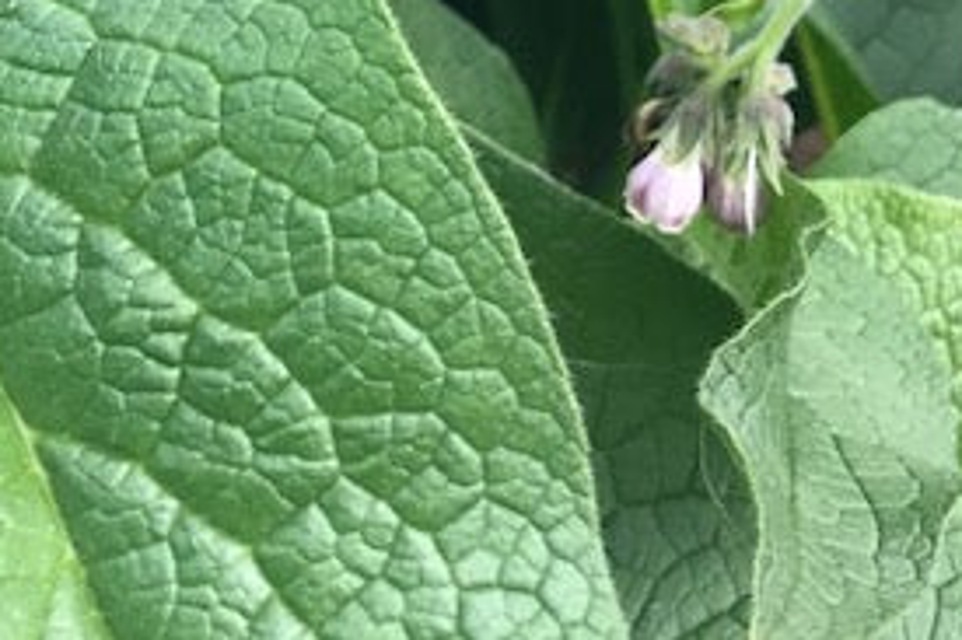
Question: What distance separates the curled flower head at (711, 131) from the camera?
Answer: ~48.8 cm

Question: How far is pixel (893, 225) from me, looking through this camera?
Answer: ~49.7 cm

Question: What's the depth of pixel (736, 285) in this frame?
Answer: ~50.8 cm

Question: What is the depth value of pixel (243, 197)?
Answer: ~44.9 cm

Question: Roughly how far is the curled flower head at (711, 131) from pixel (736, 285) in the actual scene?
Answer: ~3.0 cm

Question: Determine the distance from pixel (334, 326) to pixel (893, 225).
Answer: ~9.3 cm

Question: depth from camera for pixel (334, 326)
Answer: ~44.0 cm

